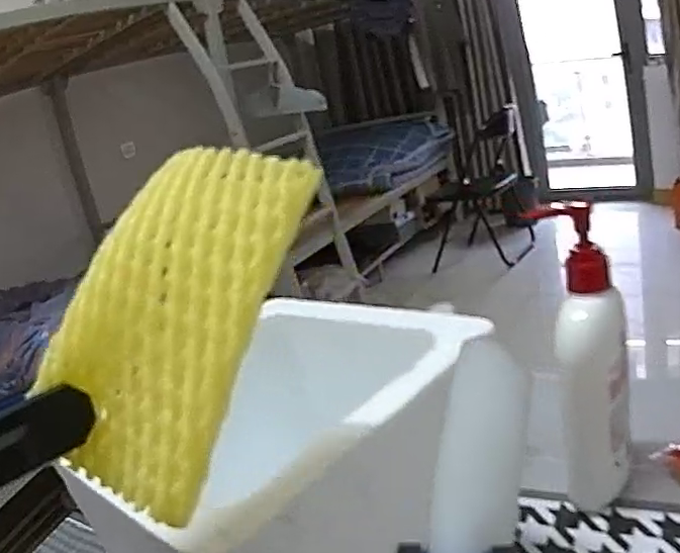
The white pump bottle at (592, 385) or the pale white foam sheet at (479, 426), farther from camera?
the white pump bottle

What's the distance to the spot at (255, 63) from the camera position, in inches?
82.4 in

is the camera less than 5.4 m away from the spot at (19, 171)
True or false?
true

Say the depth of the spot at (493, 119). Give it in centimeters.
281.4 cm

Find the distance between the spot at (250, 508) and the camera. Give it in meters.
0.202 m

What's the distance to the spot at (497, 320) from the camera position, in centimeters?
242.5 cm

